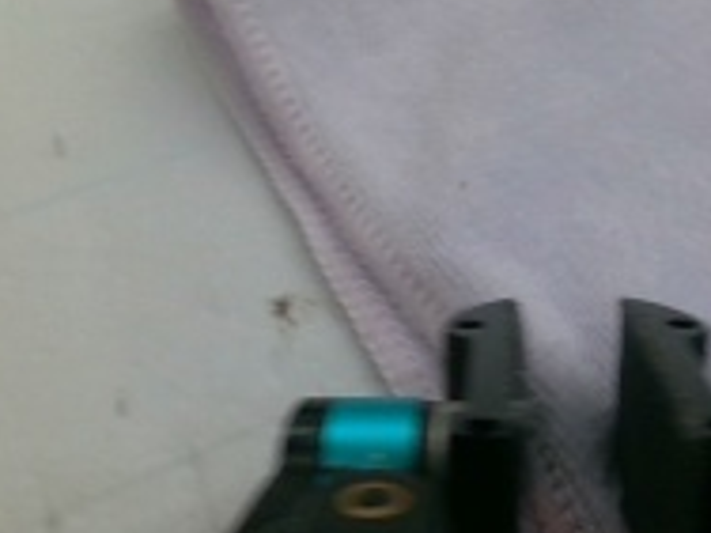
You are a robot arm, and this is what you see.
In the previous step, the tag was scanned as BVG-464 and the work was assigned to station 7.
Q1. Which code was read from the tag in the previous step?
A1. BVG-464

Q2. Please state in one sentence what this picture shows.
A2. The picture shows a close, blurry view of a pale lilac cloth with a stitched edge lying on a marked whitish surface, with dark gripper parts in the foreground.

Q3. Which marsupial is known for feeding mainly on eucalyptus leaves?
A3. The koala

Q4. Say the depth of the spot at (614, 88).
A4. 5.5 in

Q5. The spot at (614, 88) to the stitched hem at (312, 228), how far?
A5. 2.3 in

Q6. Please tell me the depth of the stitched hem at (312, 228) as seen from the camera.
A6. 5.3 in

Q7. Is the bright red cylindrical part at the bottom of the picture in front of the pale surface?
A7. Yes, but it is turquoise, not red.

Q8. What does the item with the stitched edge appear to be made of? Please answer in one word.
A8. Fabric

